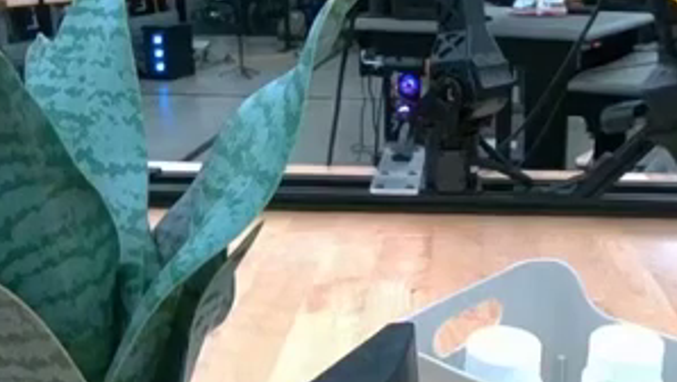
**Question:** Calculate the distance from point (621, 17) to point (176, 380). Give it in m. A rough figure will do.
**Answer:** 1.49 m.

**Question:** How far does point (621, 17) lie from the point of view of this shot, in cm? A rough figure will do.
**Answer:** 151 cm.

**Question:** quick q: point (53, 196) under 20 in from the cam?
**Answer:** Yes.

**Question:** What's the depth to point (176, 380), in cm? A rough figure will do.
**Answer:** 24 cm.

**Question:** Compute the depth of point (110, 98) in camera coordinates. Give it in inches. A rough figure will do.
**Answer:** 10 in.

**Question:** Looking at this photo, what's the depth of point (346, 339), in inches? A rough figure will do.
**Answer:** 20 in.

